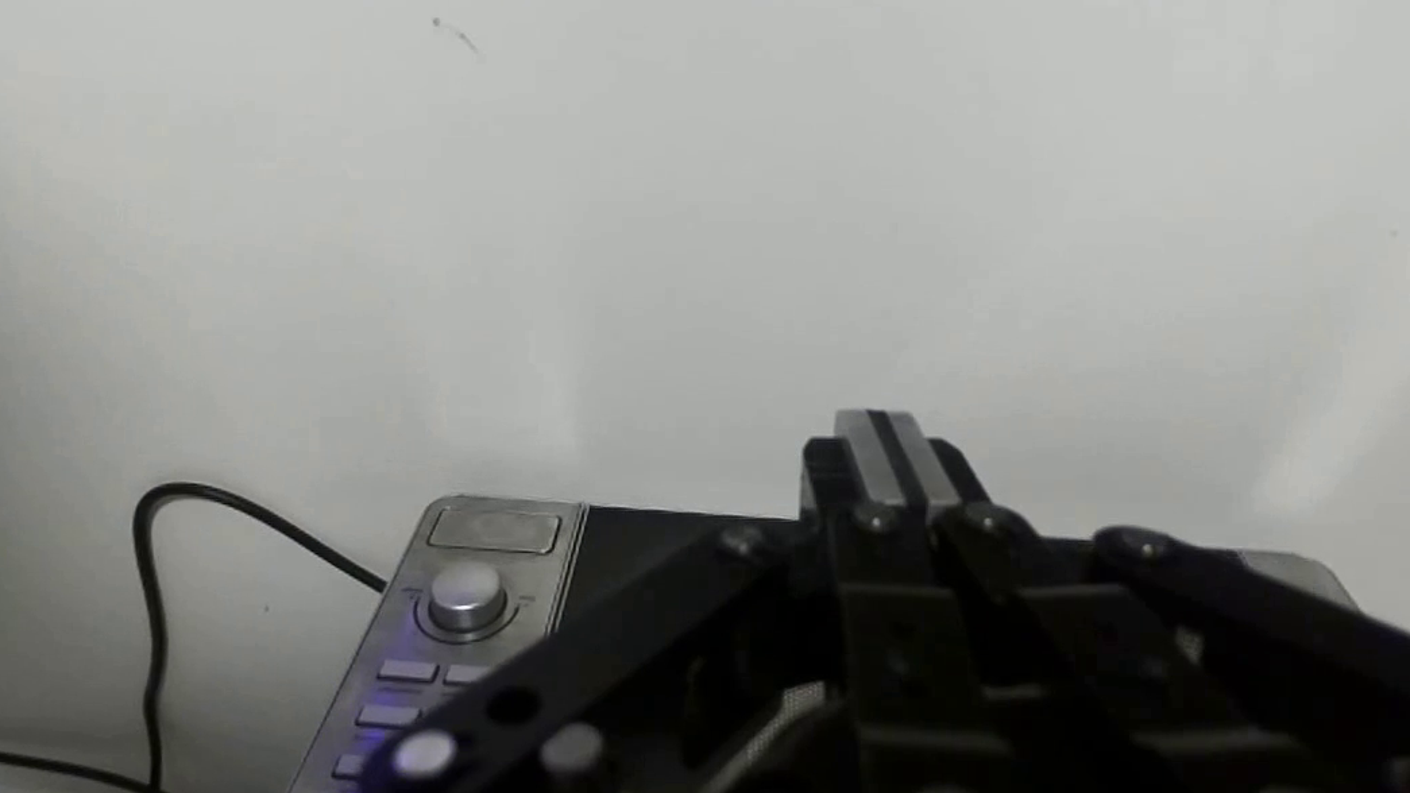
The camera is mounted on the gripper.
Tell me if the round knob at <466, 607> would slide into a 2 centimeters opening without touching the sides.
No.
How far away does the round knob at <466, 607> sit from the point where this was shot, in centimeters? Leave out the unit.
39
